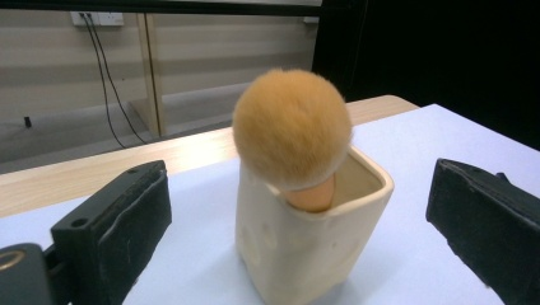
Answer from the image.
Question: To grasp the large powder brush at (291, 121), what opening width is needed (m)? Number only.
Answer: 0.044

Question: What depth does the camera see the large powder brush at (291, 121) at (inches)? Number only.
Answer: 3.6

